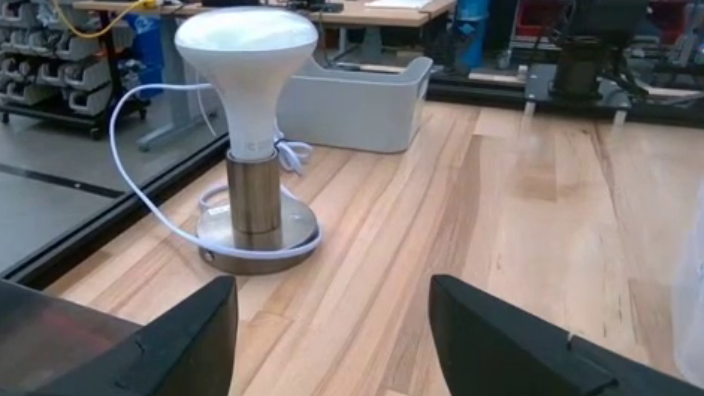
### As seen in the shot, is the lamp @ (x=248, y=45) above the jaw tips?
yes

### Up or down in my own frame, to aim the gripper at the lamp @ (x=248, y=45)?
up

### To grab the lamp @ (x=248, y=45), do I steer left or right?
left

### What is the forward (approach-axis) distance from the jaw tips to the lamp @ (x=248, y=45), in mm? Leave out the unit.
213

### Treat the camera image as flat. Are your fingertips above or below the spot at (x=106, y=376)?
above

